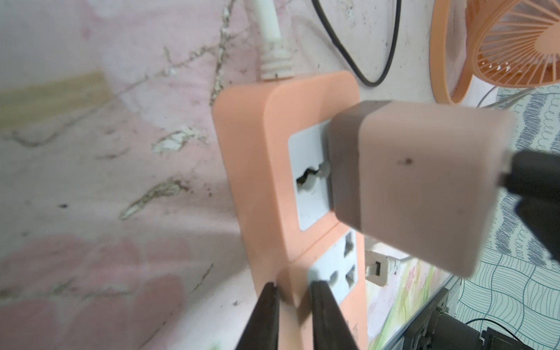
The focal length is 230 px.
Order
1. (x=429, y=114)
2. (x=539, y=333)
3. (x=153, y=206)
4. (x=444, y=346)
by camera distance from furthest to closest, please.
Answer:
(x=539, y=333) > (x=444, y=346) > (x=153, y=206) > (x=429, y=114)

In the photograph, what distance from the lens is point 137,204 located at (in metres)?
0.077

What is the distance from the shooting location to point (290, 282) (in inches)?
3.36

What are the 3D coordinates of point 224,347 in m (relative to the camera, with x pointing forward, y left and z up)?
(0.112, 0.025, -0.074)

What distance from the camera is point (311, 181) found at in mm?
81

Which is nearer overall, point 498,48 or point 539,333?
point 498,48

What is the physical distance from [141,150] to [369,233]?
0.255 feet

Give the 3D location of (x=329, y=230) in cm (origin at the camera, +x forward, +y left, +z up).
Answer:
(9.3, -2.0, -2.1)

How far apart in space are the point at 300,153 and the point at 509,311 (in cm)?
76.7

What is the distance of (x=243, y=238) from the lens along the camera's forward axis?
0.336ft

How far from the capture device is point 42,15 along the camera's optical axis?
0.183 ft

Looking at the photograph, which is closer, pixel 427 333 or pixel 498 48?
pixel 498 48

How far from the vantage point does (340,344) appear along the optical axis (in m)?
0.065

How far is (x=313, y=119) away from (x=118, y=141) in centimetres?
5.9

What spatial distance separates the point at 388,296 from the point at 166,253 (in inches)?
9.52

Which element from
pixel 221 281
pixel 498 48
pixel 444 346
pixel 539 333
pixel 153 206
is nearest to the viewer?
pixel 153 206

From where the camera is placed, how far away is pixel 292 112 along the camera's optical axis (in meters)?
0.070

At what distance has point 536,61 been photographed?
7.87 inches

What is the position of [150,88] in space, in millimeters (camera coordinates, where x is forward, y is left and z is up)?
(72, 39, 25)

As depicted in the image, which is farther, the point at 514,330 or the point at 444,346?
the point at 514,330

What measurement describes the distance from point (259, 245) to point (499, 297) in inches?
29.35

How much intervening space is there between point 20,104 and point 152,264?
0.054 meters

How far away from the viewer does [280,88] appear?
0.218ft
